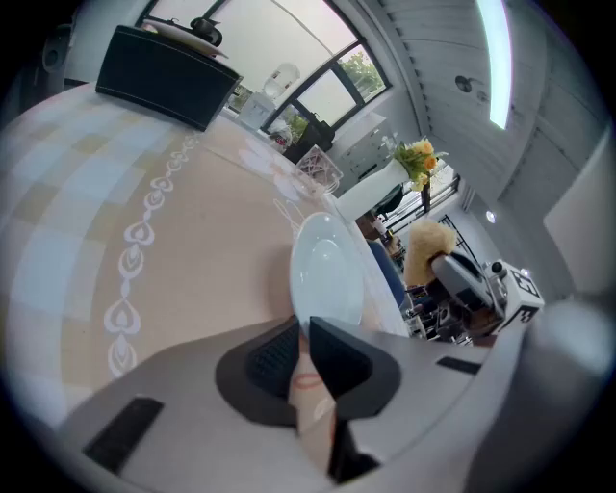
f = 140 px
[INFO] the point at (378,230) or the point at (358,178) farther away: the point at (378,230)
[INFO] the point at (343,147) distance to camera: 1.9 meters
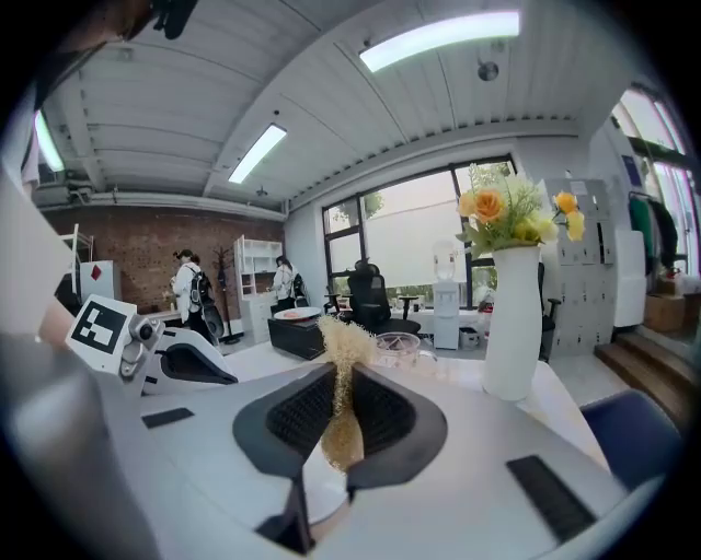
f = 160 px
[INFO] the point at (223,310) or the point at (273,162) farther away: the point at (223,310)
[INFO] the point at (255,244) distance to camera: 3.1 meters
